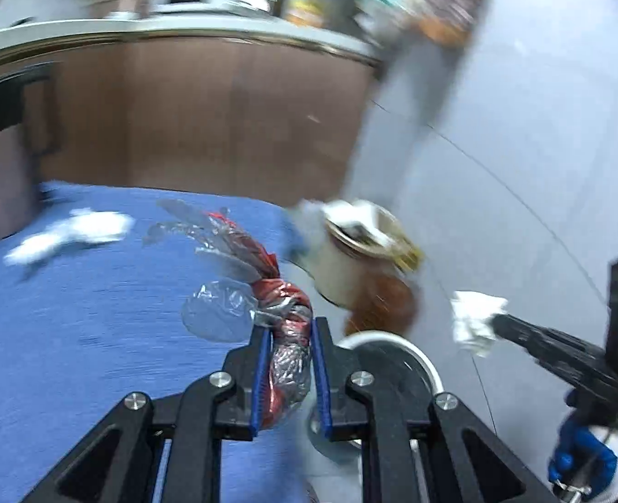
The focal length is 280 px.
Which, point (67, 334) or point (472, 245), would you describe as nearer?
point (67, 334)

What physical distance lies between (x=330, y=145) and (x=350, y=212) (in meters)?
0.34

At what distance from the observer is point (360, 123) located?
939 mm

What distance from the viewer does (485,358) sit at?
0.46 m

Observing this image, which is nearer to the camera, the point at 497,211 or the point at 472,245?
the point at 497,211

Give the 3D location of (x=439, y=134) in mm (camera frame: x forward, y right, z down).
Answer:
(705, 382, -336)

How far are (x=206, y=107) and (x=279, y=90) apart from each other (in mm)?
265

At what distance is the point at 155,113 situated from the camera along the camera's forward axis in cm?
82.5

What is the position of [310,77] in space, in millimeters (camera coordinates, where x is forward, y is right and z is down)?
(817, 12, -584)

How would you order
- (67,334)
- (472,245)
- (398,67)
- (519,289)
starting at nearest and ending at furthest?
(67,334) < (519,289) < (472,245) < (398,67)

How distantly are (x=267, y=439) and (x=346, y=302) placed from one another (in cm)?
73.4

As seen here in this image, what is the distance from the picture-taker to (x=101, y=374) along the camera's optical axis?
0.17 m

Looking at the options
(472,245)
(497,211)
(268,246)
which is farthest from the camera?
(472,245)

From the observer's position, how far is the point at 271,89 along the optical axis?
32.97 inches

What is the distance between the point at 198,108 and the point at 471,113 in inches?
33.97

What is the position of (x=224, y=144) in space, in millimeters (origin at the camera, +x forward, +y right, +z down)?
(950, -305, -395)

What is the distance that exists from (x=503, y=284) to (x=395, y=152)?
1.806 feet

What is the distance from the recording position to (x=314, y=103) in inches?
34.72

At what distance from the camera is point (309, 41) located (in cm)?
73.3

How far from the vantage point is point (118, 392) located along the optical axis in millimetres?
168

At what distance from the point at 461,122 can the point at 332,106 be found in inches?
18.26

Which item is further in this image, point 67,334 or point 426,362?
point 426,362

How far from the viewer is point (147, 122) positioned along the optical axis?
842 millimetres
